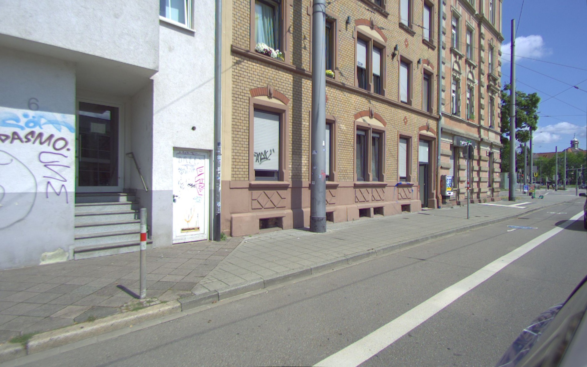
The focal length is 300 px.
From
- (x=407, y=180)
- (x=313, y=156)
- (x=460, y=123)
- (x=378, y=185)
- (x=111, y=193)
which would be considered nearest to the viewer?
(x=111, y=193)

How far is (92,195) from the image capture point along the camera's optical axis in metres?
6.70

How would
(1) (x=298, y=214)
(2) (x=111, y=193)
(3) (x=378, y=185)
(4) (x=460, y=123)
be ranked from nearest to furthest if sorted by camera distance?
(2) (x=111, y=193)
(1) (x=298, y=214)
(3) (x=378, y=185)
(4) (x=460, y=123)

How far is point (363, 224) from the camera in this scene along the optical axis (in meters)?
9.80

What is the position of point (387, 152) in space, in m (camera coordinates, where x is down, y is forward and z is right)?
(-1.09, 12.31, 3.98)

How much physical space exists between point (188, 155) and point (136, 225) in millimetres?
1834

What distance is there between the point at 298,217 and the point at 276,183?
133 centimetres

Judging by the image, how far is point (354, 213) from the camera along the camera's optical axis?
1077 centimetres

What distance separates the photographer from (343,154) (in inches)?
410

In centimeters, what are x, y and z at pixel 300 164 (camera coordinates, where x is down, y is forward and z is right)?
(-43, 914, 33)

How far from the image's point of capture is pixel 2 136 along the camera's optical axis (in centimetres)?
483

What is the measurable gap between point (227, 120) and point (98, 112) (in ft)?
21.5

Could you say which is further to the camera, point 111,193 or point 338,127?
point 338,127

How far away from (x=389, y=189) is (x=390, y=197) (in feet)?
1.11

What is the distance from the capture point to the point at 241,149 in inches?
306

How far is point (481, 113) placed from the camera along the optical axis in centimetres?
1952

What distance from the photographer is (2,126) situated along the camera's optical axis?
484 centimetres

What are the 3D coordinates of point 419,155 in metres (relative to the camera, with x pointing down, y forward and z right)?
(-1.09, 14.09, 6.02)

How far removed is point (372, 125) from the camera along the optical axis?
11.5 meters

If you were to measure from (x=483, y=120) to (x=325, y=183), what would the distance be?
15580 millimetres

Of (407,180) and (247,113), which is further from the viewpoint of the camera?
(407,180)

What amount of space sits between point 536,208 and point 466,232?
1129 centimetres

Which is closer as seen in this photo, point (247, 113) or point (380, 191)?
point (247, 113)
